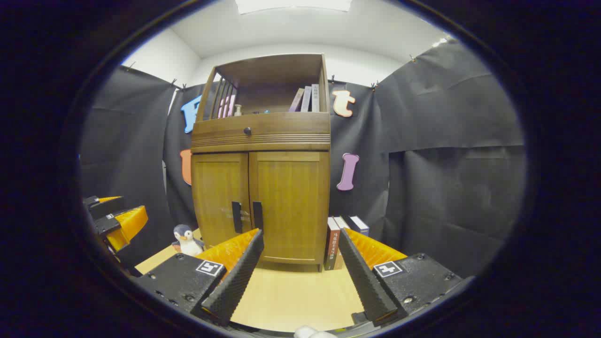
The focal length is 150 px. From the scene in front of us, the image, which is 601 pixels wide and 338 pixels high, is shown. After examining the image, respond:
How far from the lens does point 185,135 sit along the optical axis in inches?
34.70

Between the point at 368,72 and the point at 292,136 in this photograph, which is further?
the point at 368,72

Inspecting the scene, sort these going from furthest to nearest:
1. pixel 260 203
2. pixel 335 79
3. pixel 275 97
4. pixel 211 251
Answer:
pixel 335 79 > pixel 275 97 > pixel 260 203 > pixel 211 251

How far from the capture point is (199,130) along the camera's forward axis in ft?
1.609

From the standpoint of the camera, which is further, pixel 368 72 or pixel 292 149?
pixel 368 72

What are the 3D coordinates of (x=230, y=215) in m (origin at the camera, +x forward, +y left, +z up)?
(0.524, 0.281, -0.195)

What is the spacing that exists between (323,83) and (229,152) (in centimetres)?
52.9

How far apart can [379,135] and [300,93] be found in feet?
2.535

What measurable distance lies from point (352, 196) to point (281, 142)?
858mm

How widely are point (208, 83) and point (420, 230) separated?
4.703 feet

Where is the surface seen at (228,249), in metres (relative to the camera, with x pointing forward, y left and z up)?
(0.100, 0.062, -0.074)

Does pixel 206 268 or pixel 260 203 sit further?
pixel 260 203

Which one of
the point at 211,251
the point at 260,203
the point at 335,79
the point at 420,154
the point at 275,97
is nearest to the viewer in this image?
the point at 211,251

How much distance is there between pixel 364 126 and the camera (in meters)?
1.100

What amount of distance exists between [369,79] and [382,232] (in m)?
1.616

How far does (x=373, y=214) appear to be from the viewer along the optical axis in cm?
112.9

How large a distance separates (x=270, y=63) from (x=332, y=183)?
1012mm

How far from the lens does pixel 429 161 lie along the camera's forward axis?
59.7 cm

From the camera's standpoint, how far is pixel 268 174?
507mm

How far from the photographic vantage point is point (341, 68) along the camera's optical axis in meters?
1.076

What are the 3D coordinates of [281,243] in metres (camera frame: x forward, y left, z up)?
(0.529, 0.082, -0.320)

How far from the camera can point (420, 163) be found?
0.669 meters

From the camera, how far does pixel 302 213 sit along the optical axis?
0.514m
